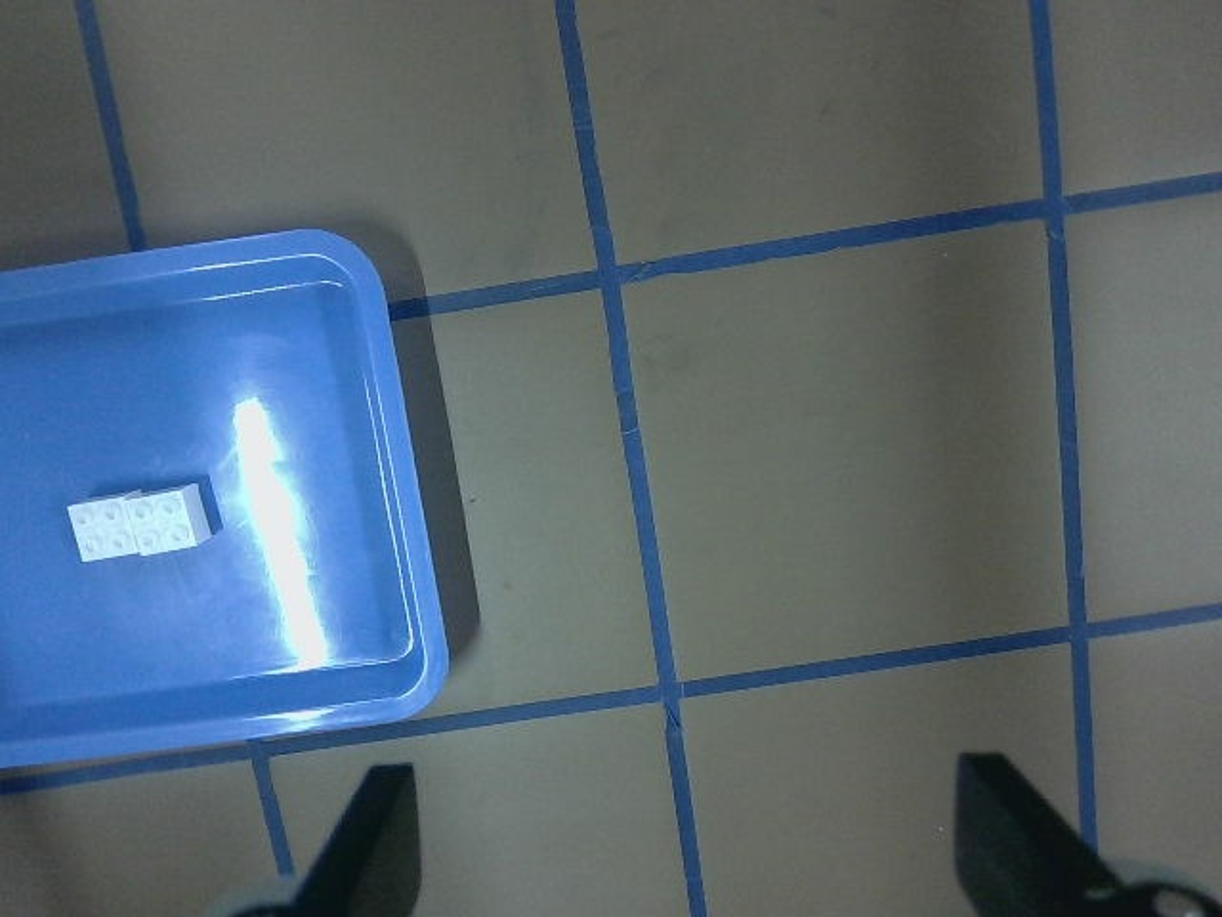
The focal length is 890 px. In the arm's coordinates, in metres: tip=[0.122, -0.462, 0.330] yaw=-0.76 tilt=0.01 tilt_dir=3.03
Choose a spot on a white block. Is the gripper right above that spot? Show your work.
White block: at (167, 520)
Where the gripper would land: (641, 492)
Gap right in the picture ~ -0.256 m
Gap up in the picture ~ -0.007 m
Picture right, in the arm's axes = (cos(yaw), sin(yaw)) = (cos(-0.76), sin(-0.76)) = (0.725, -0.689)
Picture up, in the arm's axes = (-sin(yaw), cos(yaw)) = (0.689, 0.725)
Move = gap right * picture right + gap up * picture up = -0.256 * (0.725, -0.689) + (-0.007) * (0.689, 0.725) = (-0.190, 0.171) m
Target = tip + move = (0.122, -0.462) + (-0.190, 0.171) = (-0.068, -0.291) m
Distance to move = sqrt((-0.190)**2 + 0.171**2) = 0.256 m
Lined up (within 0.02 m)? 0.256 >= 0.02, so no
